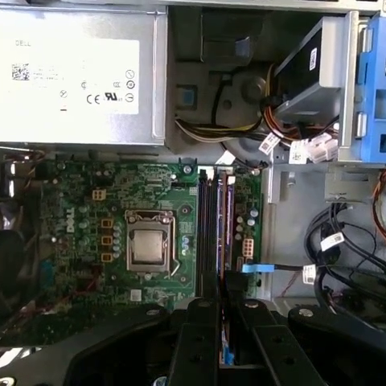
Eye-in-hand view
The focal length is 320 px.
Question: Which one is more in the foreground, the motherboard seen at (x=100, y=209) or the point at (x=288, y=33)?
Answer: point at (x=288, y=33)

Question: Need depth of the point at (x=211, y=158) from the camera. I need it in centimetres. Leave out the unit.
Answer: 34.3

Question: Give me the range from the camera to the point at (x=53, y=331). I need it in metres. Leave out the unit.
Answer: 0.296

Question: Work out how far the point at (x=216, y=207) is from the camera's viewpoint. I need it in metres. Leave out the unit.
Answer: 0.333

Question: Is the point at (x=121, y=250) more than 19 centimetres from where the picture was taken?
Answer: Yes

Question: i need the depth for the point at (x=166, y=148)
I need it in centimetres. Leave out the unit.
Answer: 22.8

